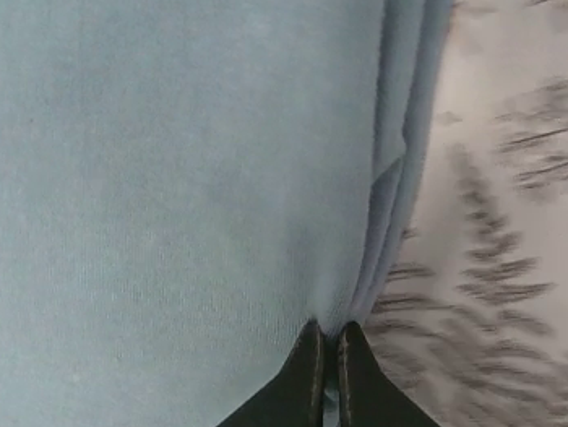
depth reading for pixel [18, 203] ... 17.7 centimeters
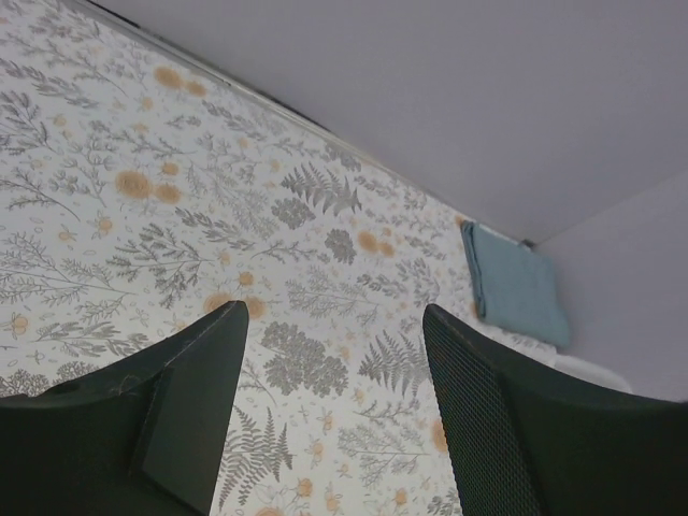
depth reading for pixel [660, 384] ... 75.1 centimeters
